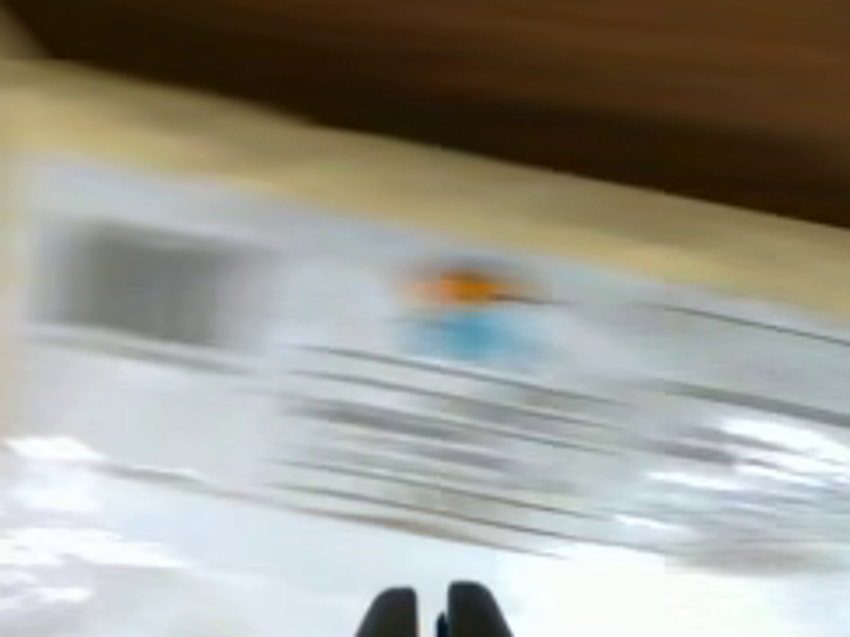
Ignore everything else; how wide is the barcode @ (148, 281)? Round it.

Roughly 0.02 m.

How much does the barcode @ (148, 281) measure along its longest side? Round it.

Roughly 0.03 m.

